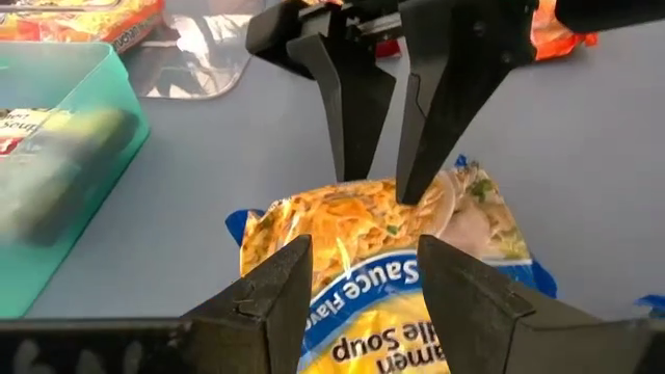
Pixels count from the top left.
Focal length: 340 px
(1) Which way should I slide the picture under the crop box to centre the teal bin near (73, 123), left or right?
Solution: right
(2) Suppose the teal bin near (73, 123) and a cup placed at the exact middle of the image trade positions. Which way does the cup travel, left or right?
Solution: left
